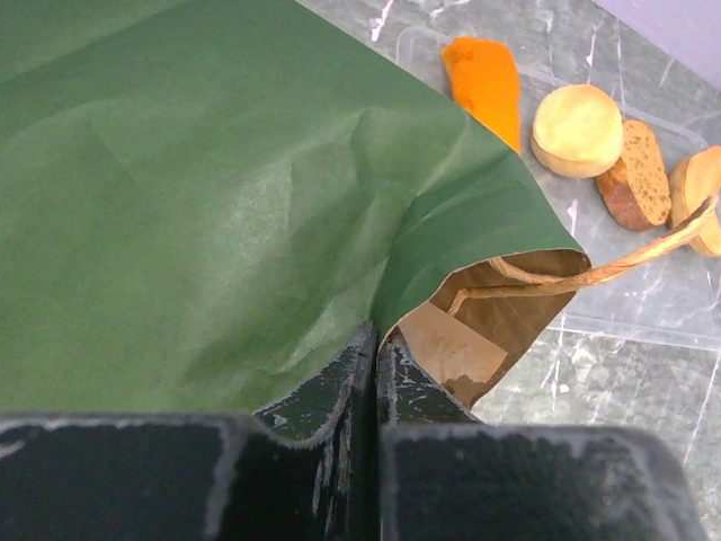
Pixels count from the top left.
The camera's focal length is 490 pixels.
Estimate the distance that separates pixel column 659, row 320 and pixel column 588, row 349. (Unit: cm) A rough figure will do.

10 centimetres

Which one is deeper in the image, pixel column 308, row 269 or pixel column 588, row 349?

pixel column 588, row 349

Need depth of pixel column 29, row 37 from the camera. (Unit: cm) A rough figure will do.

26 centimetres

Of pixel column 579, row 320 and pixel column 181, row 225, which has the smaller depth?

pixel column 181, row 225

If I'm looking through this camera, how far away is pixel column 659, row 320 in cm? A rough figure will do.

43 centimetres

